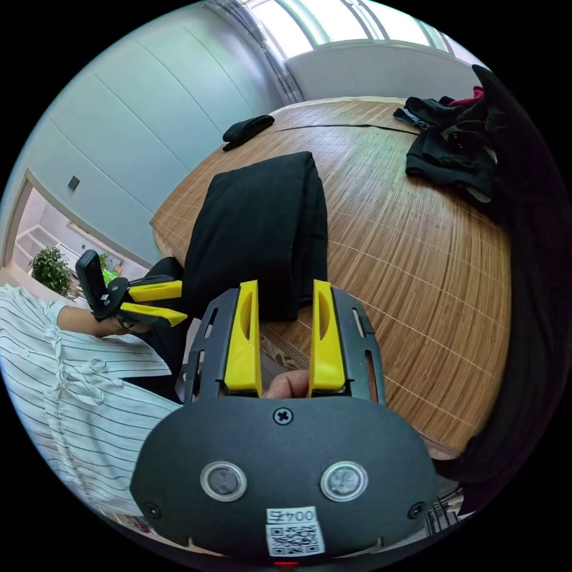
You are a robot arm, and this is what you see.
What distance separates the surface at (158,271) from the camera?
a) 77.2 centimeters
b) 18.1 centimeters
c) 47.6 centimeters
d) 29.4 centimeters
c) 47.6 centimeters
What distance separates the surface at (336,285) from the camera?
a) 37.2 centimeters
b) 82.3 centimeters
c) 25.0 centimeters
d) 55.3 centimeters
c) 25.0 centimeters
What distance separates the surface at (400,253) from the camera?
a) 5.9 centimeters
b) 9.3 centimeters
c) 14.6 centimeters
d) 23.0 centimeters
d) 23.0 centimeters
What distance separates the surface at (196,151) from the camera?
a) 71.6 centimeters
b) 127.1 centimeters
b) 127.1 centimeters
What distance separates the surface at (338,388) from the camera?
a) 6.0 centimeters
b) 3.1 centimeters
a) 6.0 centimeters
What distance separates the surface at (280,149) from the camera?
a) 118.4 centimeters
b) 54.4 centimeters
b) 54.4 centimeters
